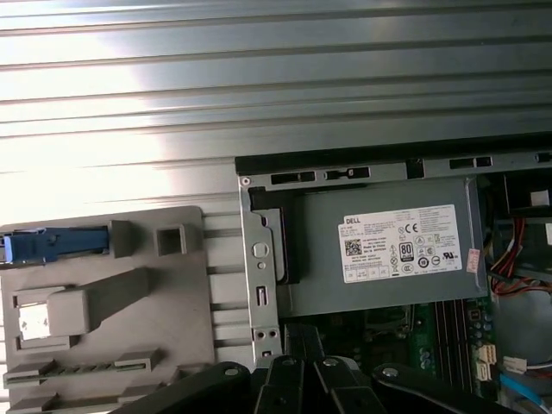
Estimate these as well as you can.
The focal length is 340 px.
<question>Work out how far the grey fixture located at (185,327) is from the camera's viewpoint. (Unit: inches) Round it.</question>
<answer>Looks like 14 in.</answer>
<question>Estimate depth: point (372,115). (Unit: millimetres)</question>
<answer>Looks like 381 mm.</answer>
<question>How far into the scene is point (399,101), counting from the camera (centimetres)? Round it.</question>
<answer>38 cm or so.</answer>
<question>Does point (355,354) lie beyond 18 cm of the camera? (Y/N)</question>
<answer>Y</answer>
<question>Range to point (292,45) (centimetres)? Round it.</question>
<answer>I'd say 38 cm.</answer>
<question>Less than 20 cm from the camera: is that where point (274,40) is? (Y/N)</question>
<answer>N</answer>
